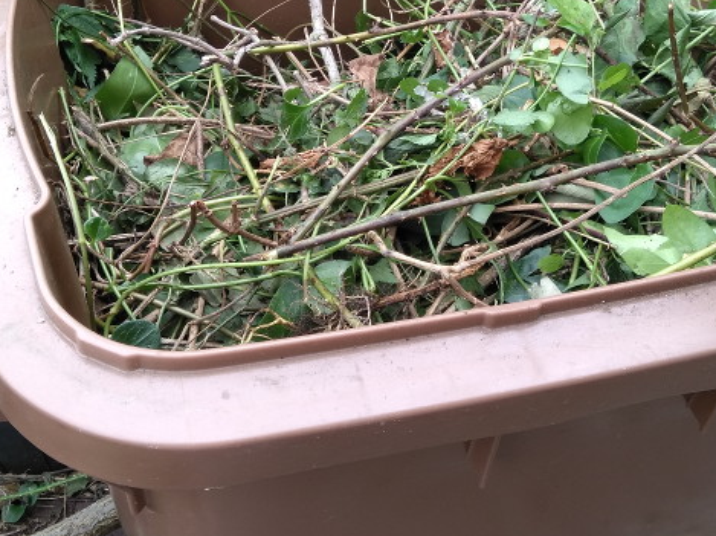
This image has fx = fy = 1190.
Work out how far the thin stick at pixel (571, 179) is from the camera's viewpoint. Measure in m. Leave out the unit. 0.910
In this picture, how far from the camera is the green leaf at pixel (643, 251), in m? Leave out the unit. 0.839
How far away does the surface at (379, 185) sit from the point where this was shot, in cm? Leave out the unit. 96.4
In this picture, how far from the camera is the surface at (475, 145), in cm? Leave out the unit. 95.2
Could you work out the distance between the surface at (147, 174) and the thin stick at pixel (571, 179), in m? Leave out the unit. 0.368
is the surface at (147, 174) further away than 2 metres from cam No
